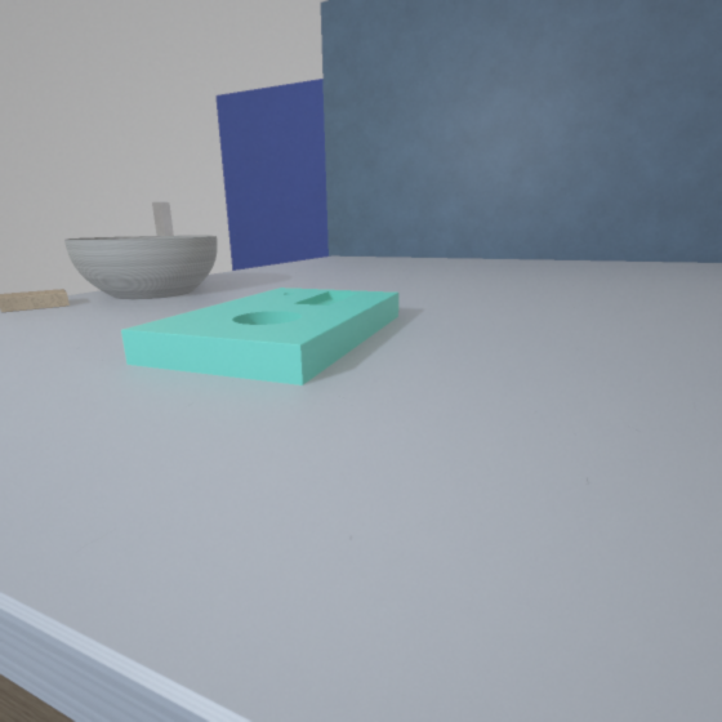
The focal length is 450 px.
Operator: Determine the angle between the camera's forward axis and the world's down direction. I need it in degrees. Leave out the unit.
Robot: 73
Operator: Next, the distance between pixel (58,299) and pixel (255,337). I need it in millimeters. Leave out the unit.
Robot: 365
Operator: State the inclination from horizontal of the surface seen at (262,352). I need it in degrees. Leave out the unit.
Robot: 90
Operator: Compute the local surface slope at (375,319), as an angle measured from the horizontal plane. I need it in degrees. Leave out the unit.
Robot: 90
